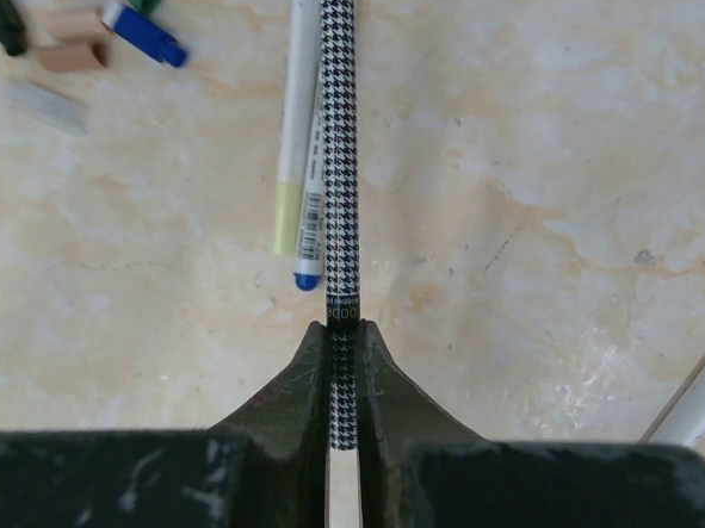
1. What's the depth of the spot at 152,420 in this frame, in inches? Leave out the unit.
9.5
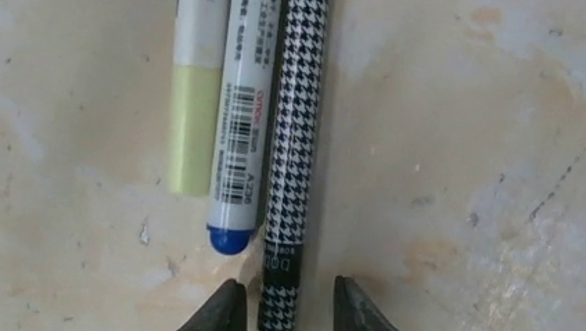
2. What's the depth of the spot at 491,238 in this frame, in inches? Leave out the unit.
5.7
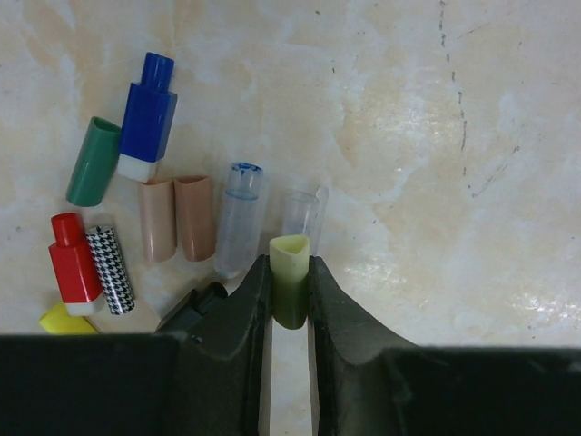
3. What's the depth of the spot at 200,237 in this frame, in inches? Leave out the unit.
5.7
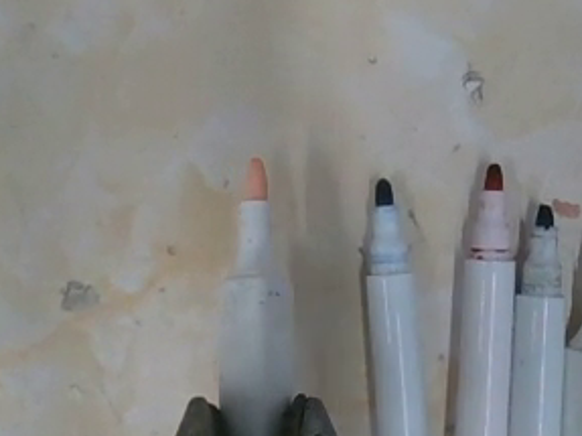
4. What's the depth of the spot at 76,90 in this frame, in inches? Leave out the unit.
6.7
